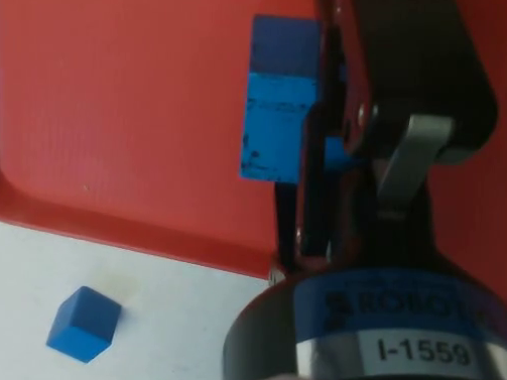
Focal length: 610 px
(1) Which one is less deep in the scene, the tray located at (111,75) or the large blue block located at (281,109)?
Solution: large blue block
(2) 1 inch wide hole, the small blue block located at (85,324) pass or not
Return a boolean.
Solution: false
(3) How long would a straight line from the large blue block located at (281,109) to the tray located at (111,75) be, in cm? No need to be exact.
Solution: 11
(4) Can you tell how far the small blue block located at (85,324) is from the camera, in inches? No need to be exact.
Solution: 14
